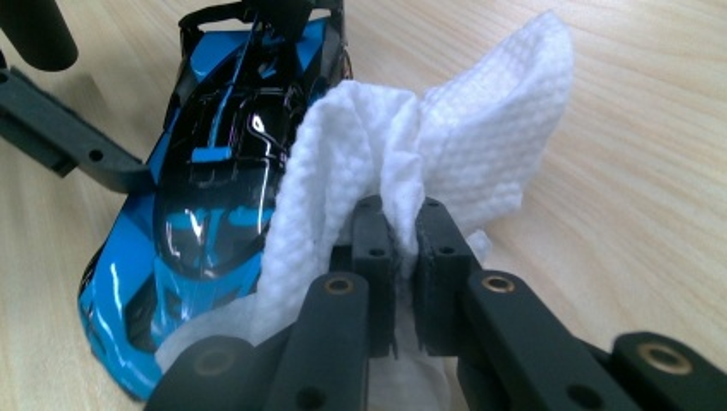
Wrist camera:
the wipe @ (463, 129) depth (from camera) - 9 cm.
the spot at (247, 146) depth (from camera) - 10 cm.
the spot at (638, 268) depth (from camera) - 10 cm.
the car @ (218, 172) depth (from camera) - 10 cm.
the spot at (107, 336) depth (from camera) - 9 cm.
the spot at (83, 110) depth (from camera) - 18 cm.
